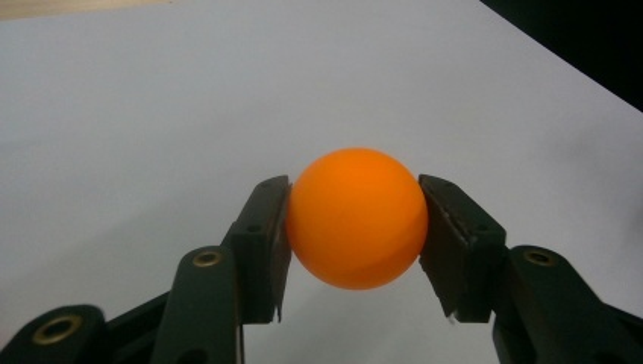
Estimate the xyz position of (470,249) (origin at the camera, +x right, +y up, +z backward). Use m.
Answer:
(0.029, -0.013, -0.063)

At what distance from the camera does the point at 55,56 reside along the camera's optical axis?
220mm

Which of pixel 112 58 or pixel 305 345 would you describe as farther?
pixel 112 58

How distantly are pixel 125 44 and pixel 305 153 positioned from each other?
160mm

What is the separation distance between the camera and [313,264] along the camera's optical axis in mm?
82

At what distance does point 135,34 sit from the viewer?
9.95 inches

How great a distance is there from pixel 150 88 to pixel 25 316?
0.15 meters

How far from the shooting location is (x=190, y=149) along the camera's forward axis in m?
0.20

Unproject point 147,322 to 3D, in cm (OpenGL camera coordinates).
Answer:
(-3.4, -2.8, -6.4)

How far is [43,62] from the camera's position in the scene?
214 millimetres

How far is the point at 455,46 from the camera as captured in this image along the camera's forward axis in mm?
370

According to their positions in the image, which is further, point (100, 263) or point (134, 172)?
point (134, 172)

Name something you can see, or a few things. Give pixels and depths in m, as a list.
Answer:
- orange ball (355, 219): 0.068 m

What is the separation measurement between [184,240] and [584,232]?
288 mm

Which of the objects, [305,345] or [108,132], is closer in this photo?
[305,345]

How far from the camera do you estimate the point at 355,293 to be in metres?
0.18

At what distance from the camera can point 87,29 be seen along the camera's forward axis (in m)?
0.24

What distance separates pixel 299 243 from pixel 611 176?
0.35 m
